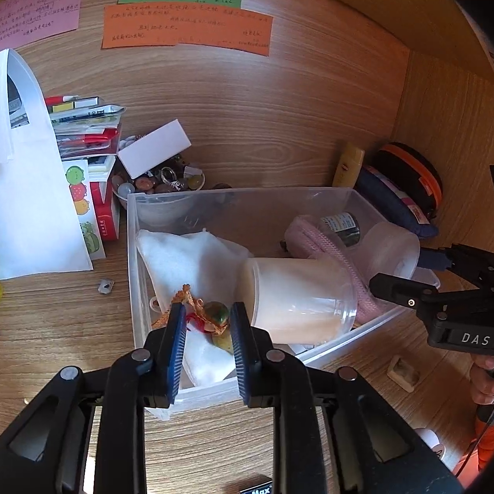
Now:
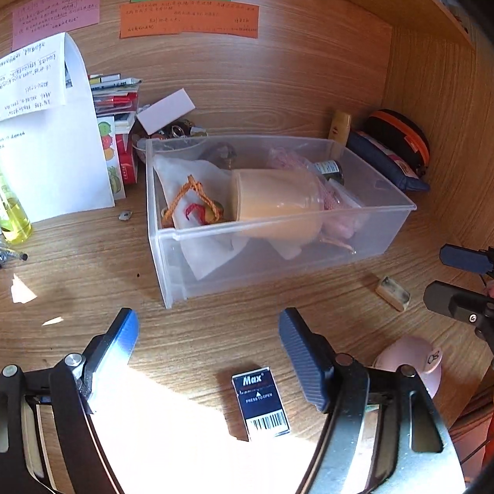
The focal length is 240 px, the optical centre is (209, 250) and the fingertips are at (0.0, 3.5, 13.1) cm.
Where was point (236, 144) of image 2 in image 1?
[240, 195]
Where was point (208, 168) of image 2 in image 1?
[209, 243]
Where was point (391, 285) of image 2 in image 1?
[403, 367]
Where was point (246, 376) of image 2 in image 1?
[254, 490]
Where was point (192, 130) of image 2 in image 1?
[185, 171]
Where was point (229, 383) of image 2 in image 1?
out of view
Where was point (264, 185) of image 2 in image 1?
[289, 288]
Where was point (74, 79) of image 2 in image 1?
[31, 115]
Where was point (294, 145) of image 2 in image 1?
[306, 195]
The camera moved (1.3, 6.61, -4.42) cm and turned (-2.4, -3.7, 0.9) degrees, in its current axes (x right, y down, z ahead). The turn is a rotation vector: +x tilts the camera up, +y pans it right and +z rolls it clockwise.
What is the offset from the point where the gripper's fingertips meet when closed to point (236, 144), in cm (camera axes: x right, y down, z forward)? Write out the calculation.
Match in image 1: (240, 195)
Lens distortion: too large to triangulate
Estimated depth ≈ 25.6 cm
Right of the camera ≈ 3.1 cm
Down from the camera ≈ -12.2 cm
From the fingertips = (right, down, depth) - fingertips = (3.1, -12.2, 25.6) - (0.0, 3.5, 13.1) = (3.1, -15.7, 12.5) cm
Would the fingertips close on that exact spot? no
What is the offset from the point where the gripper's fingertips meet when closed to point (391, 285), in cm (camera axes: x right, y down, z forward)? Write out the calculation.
Match in image 1: (403, 367)
Lens distortion: too large to triangulate
Estimated depth ≈ 18.3 cm
Right of the camera ≈ 17.9 cm
Down from the camera ≈ 3.4 cm
From the fingertips = (right, down, depth) - fingertips = (17.9, 3.4, 18.3) - (0.0, 3.5, 13.1) = (17.9, -0.1, 5.2) cm
Would the fingertips close on that exact spot? no
